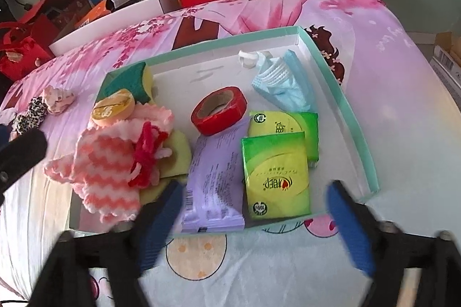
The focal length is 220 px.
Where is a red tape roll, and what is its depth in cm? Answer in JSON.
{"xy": [208, 123], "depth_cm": 20.2}
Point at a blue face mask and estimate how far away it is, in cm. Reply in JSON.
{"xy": [282, 83], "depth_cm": 18.0}
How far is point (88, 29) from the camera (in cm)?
43.3
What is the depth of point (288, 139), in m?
0.156
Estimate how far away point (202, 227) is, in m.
0.150
